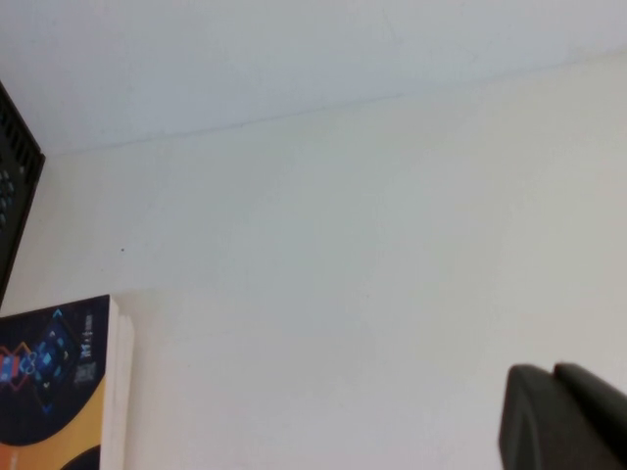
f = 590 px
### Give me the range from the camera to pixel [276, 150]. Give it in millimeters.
About 613 mm.

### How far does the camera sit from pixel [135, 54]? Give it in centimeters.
About 58 cm.

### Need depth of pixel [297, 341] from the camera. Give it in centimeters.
About 46 cm.

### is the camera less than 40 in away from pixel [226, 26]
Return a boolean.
True

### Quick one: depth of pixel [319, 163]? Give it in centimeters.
About 59 cm.

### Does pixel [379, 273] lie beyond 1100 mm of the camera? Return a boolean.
False

